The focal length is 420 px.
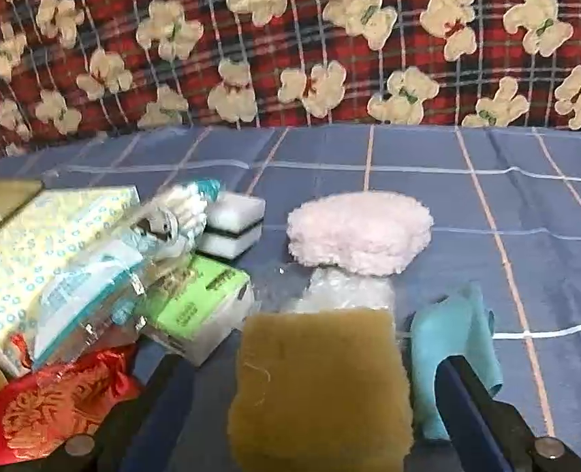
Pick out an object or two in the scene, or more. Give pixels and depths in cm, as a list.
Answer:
- sponge [321,402]: 12.7 cm
- green pack [199,304]: 19.2 cm

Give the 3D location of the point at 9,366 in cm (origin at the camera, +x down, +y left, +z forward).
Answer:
(5.7, 12.9, 15.3)

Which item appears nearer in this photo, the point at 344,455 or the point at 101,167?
the point at 344,455

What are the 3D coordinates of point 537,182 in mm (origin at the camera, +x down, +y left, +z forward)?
(-46, -205, 303)

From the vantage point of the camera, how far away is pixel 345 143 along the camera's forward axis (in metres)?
0.391

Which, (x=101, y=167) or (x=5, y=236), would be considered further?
(x=101, y=167)

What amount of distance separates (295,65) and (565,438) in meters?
0.403

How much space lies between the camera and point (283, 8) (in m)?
0.374

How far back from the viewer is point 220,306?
195 mm

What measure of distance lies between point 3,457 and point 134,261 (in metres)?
0.090

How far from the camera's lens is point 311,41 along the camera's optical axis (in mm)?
396

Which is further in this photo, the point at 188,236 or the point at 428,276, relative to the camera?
the point at 428,276

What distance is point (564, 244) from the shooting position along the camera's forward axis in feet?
0.771

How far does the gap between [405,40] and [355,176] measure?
168mm

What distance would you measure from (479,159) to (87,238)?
318 mm

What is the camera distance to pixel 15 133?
1.682ft

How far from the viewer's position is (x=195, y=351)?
0.186 meters

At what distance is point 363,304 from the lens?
19.7 cm
